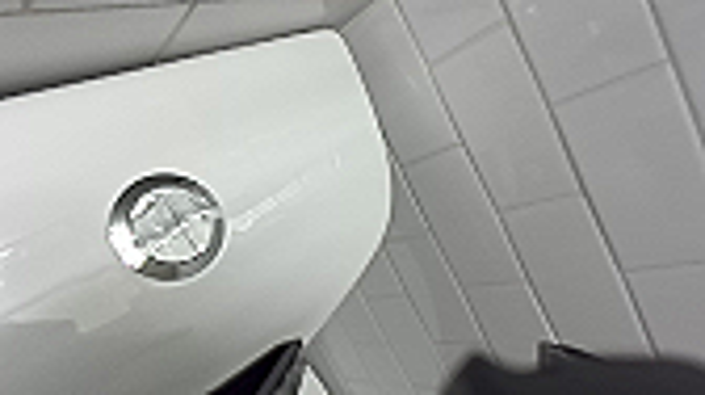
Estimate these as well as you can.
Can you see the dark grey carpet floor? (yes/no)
no
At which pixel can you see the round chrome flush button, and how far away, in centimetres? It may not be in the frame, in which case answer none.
(x=165, y=224), 21 centimeters
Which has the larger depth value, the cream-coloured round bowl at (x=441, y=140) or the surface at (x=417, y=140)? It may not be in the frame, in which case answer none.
none
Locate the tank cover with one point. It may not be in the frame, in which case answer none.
(x=262, y=128)
